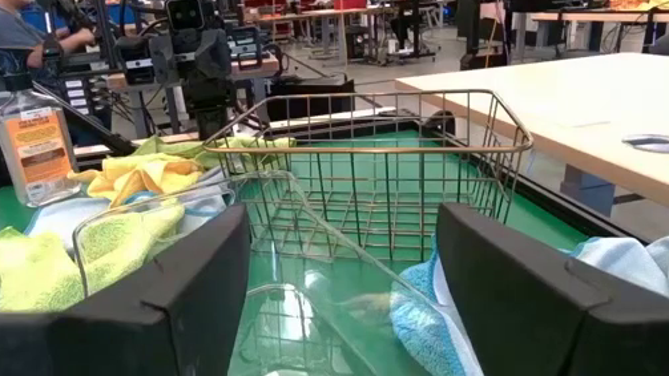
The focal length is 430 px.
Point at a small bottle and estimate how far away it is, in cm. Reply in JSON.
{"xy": [28, 120], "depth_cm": 59.0}
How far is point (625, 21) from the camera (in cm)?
321.0
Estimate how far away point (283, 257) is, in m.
0.44
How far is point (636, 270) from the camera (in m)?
0.31
